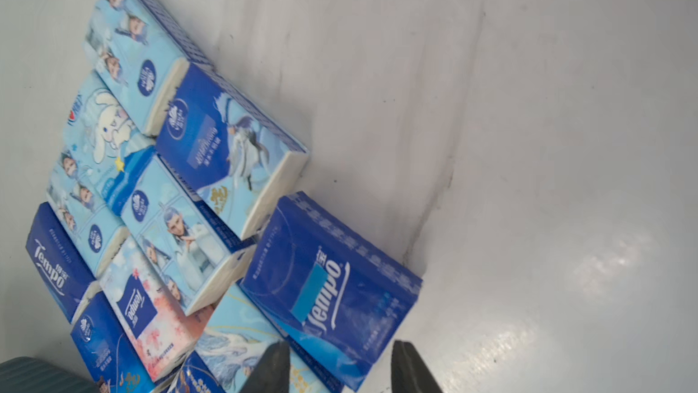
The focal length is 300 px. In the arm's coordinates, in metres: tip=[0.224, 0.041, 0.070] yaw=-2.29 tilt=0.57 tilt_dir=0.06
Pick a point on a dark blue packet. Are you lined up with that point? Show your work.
Dark blue packet: pixel (330, 286)
Going straight down, the gripper lands at: (372, 313)
Gap right in the picture ≈ -0.019 m
Gap up in the picture ≈ 0.008 m
Picture right, in the arm's axes = (cos(yaw), sin(yaw)) = (cos(-2.29), sin(-2.29)) = (-0.659, -0.752)
Picture up, in the arm's axes = (-sin(yaw), cos(yaw)) = (0.752, -0.659)
Move = gap right * picture right + gap up * picture up = -0.019 * (-0.659, -0.752) + 0.008 * (0.752, -0.659) = (0.019, 0.009) m
New position = tip + move = (0.224, 0.041) + (0.019, 0.009) = (0.243, 0.050) m
Distance to move = sqrt(0.019^2 + 0.009^2) = 0.021 m
Lined up (within 0.02 m)? 0.021 >= 0.02, so no
